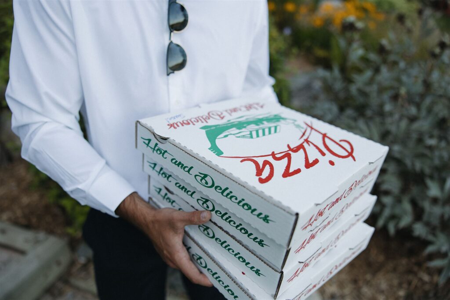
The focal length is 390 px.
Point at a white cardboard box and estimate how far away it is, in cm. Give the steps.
Location: (263, 162)
Opposite edges: (136, 131), (371, 185)
Span in the image = sqrt((371 - 136)^2 + (185 - 131)^2) = 241 px
Physical span: about 36.6 cm
Depth = focal length * physical span / span in the image = 390 * 36.6 / 241 = 59.2 cm
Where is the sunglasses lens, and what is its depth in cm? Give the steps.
Location: (175, 58)
Opposite edges: (175, 70), (176, 43)
Span in the image = sqrt((176 - 175)^2 + (70 - 43)^2) = 27 px
Physical span: about 4.6 cm
Depth = focal length * physical span / span in the image = 390 * 4.6 / 27 = 66.4 cm
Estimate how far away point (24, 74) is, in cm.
61.4
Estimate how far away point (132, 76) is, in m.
0.672
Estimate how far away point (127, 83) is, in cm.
67.6
